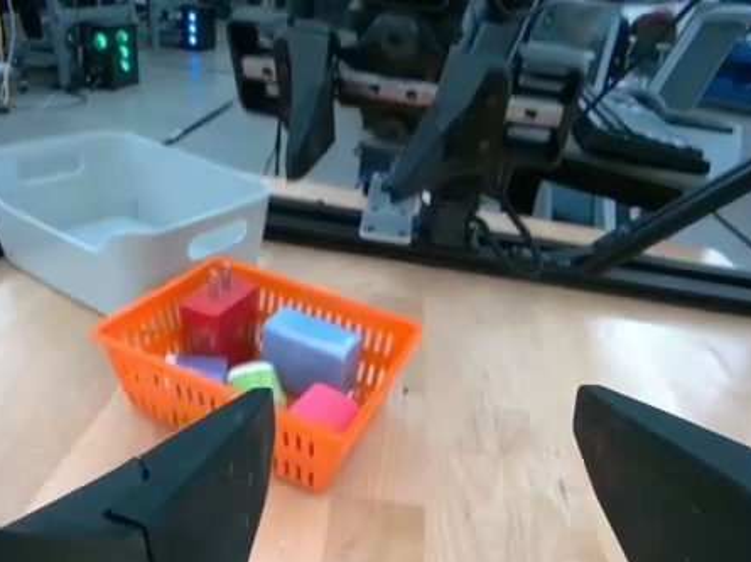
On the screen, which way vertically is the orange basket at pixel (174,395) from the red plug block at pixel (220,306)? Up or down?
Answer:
Down.
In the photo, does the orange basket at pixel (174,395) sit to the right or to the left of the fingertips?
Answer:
Left.
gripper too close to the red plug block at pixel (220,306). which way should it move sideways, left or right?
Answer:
Right.
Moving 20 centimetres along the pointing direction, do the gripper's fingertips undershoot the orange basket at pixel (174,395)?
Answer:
No.
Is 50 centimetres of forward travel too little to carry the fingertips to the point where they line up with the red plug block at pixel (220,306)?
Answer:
No.
